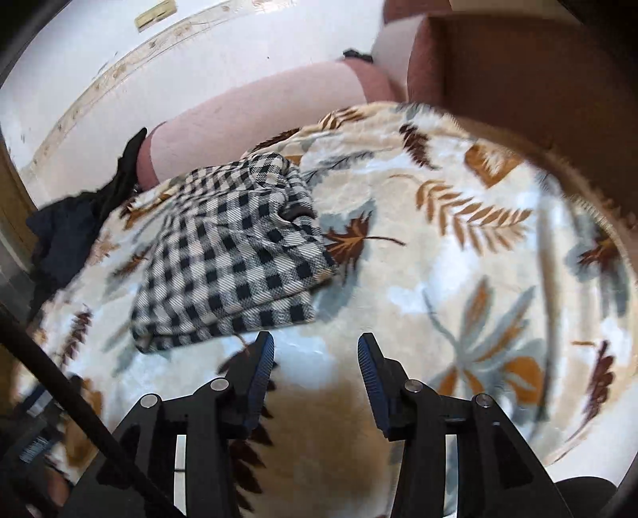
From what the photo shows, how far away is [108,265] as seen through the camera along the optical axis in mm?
409

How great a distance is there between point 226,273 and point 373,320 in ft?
0.471

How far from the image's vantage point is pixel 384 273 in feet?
0.779

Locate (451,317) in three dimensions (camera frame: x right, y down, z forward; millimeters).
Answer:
(117, 38, 187)

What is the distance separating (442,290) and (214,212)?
0.259 meters

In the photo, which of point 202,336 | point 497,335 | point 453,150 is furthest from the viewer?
point 453,150

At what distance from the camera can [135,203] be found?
21.91 inches

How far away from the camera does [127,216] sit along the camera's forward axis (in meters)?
0.543

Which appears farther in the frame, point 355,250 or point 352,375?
point 355,250

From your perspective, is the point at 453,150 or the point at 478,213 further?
the point at 453,150

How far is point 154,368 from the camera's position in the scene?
0.661 feet

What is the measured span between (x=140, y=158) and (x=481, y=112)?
1016mm

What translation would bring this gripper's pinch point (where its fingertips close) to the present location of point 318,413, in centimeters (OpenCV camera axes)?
(0.1, 7.2, 4.1)

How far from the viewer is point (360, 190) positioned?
1.094 ft

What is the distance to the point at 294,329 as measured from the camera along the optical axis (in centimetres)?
22.0

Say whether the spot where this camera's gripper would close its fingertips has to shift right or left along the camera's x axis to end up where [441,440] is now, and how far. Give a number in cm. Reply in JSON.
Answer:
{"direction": "right", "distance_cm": 3.3}

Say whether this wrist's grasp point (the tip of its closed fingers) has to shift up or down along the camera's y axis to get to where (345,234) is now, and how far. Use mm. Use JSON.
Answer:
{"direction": "up", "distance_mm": 82}

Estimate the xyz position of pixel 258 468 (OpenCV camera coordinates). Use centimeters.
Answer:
(-4.4, 15.1, 14.3)

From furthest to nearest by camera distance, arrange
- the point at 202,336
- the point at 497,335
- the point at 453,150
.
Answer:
the point at 453,150, the point at 202,336, the point at 497,335

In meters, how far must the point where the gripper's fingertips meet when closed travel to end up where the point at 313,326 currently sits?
0.092

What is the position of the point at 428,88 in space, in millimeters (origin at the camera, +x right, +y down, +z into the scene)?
(345, -567, 539)

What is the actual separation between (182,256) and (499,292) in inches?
12.92

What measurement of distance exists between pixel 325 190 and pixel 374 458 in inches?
13.52

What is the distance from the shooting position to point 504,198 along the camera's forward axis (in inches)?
10.63

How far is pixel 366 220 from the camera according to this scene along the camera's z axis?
29.2 centimetres

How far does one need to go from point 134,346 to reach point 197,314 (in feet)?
0.352
